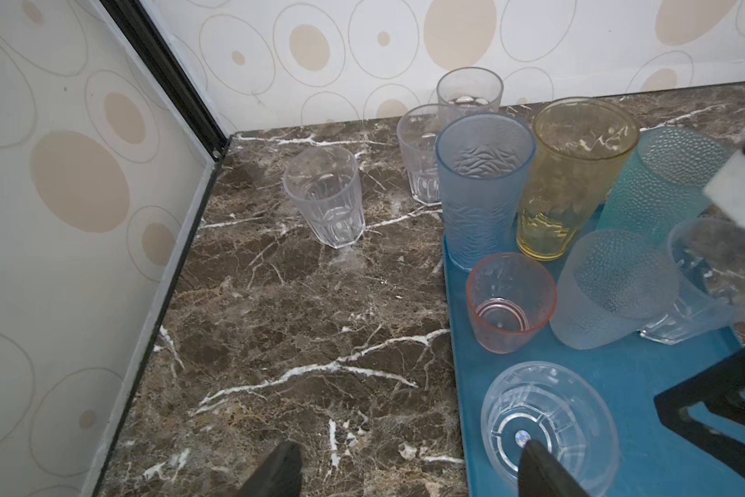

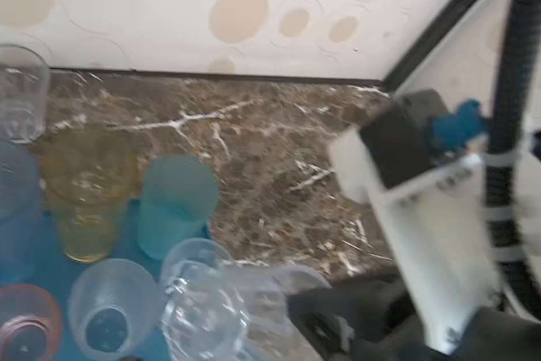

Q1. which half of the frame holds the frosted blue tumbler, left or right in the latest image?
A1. left

